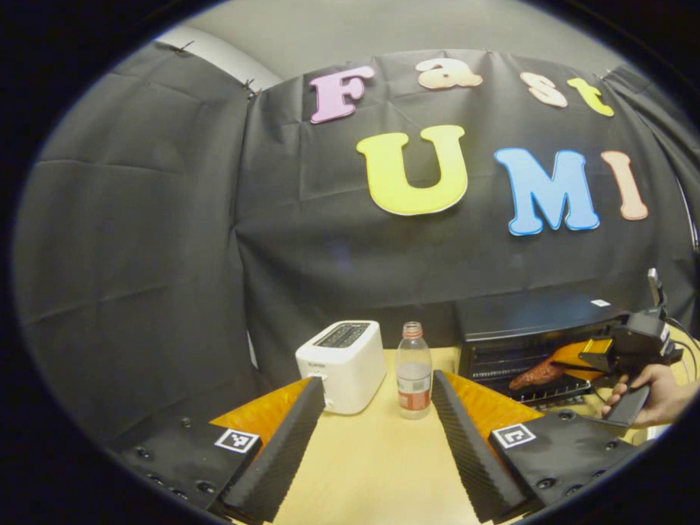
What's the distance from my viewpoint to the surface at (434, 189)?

67.0cm from the camera.

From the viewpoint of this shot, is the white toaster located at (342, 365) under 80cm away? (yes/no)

Yes.

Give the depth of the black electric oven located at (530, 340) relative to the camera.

About 29.4cm from the camera.

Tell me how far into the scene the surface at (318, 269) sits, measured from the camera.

It's about 80.2cm away.

